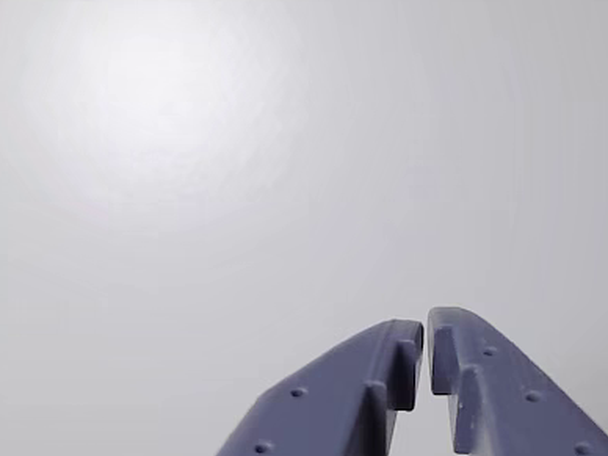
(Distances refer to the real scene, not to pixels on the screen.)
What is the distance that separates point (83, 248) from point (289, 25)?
11.2 cm

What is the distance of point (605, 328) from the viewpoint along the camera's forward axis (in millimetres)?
303

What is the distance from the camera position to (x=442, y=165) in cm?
30.7

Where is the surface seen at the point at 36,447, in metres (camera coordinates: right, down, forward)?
(-0.106, 0.087, 0.309)

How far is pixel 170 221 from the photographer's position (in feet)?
1.016

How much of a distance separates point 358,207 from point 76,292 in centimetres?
11.0

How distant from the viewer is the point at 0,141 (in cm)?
31.4

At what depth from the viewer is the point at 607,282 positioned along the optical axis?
0.997 ft

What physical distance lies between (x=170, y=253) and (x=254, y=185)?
3.9 centimetres

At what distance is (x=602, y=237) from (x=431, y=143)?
0.073 m

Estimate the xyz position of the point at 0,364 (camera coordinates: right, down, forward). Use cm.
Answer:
(-11.9, 5.4, 31.0)

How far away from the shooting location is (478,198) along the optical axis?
1.005 feet

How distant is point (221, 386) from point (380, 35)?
141 millimetres

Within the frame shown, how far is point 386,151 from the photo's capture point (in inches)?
12.11

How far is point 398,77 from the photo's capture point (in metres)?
0.309

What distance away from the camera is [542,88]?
12.10 inches

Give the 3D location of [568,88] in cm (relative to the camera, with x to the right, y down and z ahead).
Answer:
(9.8, -5.2, 30.7)

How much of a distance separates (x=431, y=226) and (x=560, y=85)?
0.072 m
